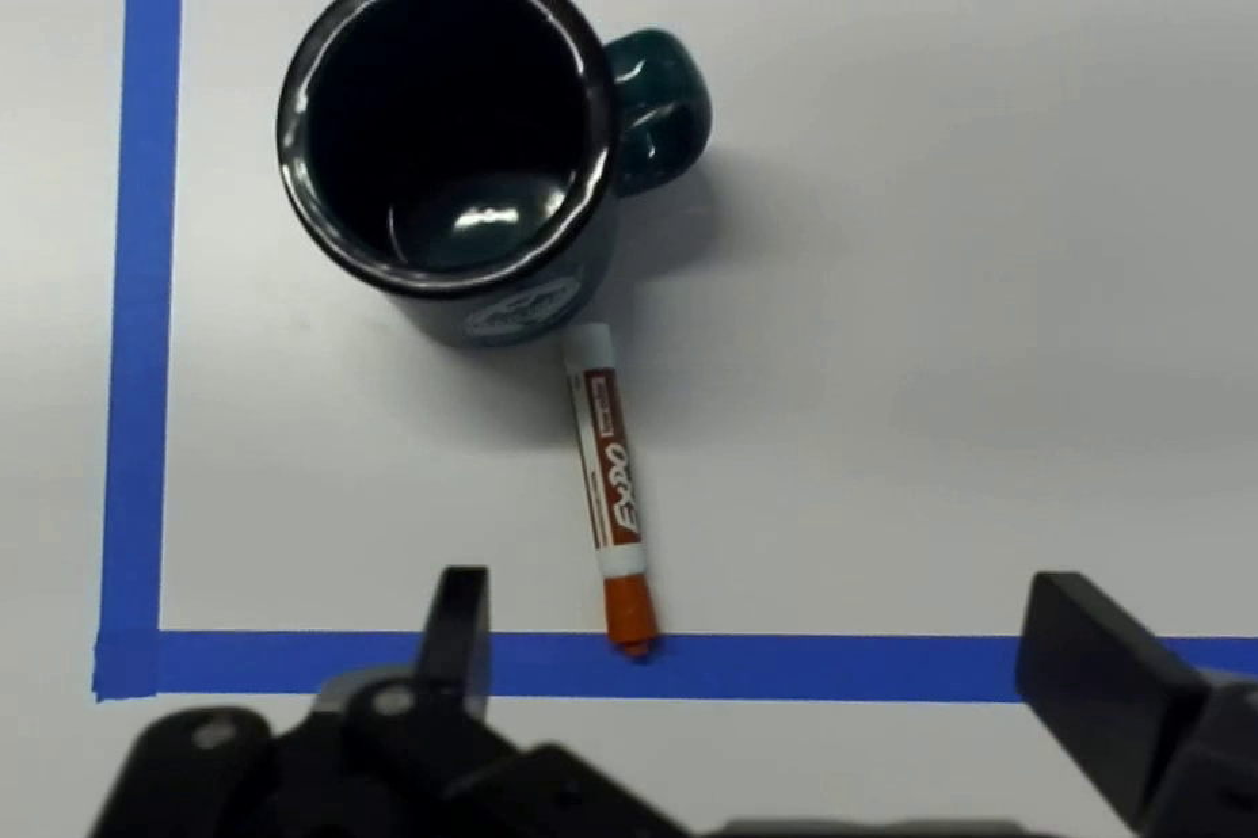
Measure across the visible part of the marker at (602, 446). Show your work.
Physical span ≈ 12.6 cm
Edges: (583, 323), (636, 657)
Span in pixels = √((636 - 583)² + (657 - 323)²) = 338 px
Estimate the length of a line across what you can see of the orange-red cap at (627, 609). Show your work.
Physical span ≈ 3.0 cm
Edges: (621, 576), (637, 656)
Span in pixels = √((637 - 621)² + (656 - 576)²) = 82 px
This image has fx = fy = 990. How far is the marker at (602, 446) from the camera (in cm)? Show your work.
Distance from the camera = focal length × physical span / span in pixels = 990 × 12.6 / 338 = 36.9 cm
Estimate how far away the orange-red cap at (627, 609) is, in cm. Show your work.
Distance from the camera = focal length × physical span / span in pixels = 990 × 3.0 / 82 = 36.2 cm
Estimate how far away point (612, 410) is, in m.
0.366
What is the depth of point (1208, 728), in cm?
10.9
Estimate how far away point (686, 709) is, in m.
0.368
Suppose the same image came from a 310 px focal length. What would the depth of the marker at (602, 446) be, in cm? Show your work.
Distance from the camera = focal length × physical span / span in pixels = 310 × 12.6 / 338 = 11.6 cm
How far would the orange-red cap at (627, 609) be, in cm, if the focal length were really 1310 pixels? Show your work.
Distance from the camera = focal length × physical span / span in pixels = 1310 × 3.0 / 82 = 47.9 cm
